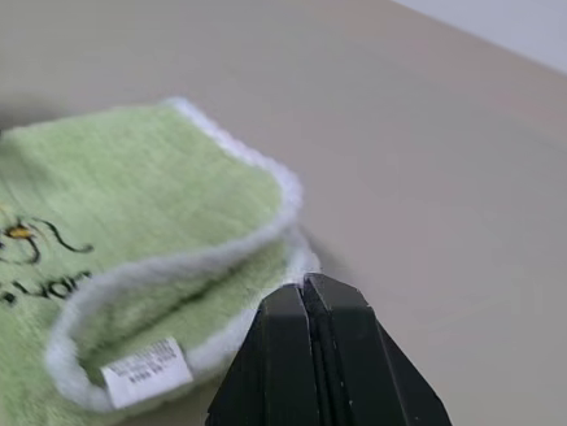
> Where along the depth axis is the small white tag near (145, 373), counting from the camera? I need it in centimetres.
15.7
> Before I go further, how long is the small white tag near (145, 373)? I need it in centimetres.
2.5
